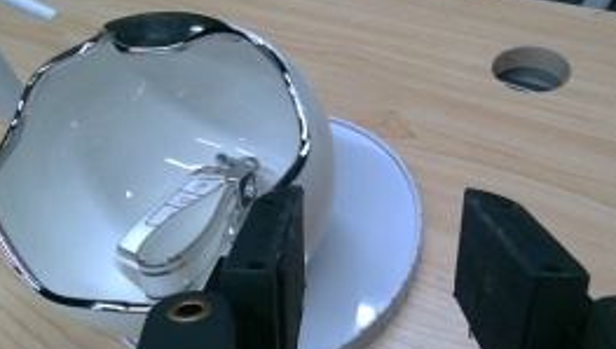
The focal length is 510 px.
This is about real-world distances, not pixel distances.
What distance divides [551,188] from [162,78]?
20.5cm

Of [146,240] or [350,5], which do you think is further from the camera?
[350,5]

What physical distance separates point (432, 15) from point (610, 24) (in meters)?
0.13

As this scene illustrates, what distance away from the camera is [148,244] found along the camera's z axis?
0.24m

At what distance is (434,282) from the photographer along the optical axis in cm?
23.9

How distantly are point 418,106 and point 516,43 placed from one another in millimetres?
95

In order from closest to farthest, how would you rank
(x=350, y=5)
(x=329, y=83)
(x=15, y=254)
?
(x=15, y=254) → (x=329, y=83) → (x=350, y=5)

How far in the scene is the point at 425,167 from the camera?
290 mm

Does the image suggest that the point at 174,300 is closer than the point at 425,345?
Yes

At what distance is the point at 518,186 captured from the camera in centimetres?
27.0

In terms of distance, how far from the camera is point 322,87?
35.4cm

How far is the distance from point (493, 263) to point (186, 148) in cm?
20.0

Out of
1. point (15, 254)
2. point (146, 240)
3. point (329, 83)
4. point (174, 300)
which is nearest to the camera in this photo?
point (174, 300)

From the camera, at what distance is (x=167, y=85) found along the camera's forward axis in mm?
247

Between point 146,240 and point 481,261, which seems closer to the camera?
point 481,261

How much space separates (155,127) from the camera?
257 mm

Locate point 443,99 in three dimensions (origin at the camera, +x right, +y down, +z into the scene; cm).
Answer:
(8.8, -4.8, 32.7)

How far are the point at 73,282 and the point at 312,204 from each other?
3.95 inches

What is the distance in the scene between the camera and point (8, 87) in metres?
0.28

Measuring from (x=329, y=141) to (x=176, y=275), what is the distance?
0.08 m

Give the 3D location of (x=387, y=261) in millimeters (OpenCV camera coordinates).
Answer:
(38, 41, 235)

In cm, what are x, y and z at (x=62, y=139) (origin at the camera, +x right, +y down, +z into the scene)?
(-11.0, -1.5, 23.8)

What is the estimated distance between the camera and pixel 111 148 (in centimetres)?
25.3
